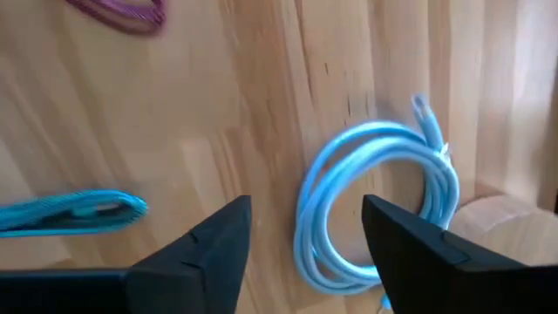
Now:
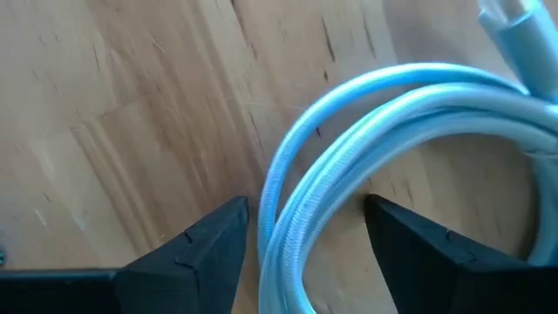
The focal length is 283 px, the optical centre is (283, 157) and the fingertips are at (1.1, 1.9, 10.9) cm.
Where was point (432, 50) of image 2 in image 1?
[392, 114]
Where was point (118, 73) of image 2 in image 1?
[243, 109]
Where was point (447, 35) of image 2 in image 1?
[398, 109]
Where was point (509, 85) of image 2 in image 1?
[421, 137]
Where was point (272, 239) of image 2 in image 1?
[307, 204]
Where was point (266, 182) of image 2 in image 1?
[308, 175]
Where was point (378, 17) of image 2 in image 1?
[372, 94]
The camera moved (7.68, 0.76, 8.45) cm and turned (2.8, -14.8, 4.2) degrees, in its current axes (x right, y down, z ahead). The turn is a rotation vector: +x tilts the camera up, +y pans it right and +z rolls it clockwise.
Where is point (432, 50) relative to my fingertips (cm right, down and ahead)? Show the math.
Same point in image 1: (392, 114)
Lens distortion: small
Without the rotation = (392, 114) rotated by (-2.8, 14.8, -4.2) degrees = (483, 111)
Shift in y = 111 − 50 = 61 px
Pixels from centre = 111 − 157 = -46 px
Depth = (focal length × move down − pixels from centre × move ahead) / shift = (283 × 0.76 − (-46) × 8.45) / 61 = (215.08 − (-388.7)) / 61 = 603.78 / 61 = 9.9 cm
Right of the camera = (x − centre x) × depth / focal length = (432 − 283) × 9.9 / 283 = 5.2 cm
Down from the camera = (y − centre y) × depth / focal length = (50 − 157) × 9.9 / 283 = -3.7 cm
Offset = (right, down, depth) − fingertips = (5.2, -3.7, 9.9) − (1.1, 1.9, 10.9) = (4.1, -5.6, -1.0) cm
Between the fingers? no
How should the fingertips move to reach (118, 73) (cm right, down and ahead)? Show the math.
Same point in image 1: (243, 109)
Lens distortion: small
Without the rotation = (243, 109) rotated by (-2.8, 14.8, -4.2) degrees = (314, 124)
Shift in x = 314 − 118 = 196 px
Pixels from centre = 314 − 283 = 31 px
Depth = (focal length × move right − pixels from centre × move ahead) / shift = (283 × 7.68 − 31 × 8.45) / 196 = (2173.44 − 261.95) / 196 = 1911.49 / 196 = 9.8 cm
Right of the camera = (x − centre x) × depth / focal length = (118 − 283) × 9.8 / 283 = -5.7 cm
Down from the camera = (y − centre y) × depth / focal length = (73 − 157) × 9.8 / 283 = -2.9 cm
Offset = (right, down, depth) − fingertips = (-5.7, -2.9, 9.8) − (1.1, 1.9, 10.9) = (-6.8, -4.8, -1.1) cm
Between the fingers? no
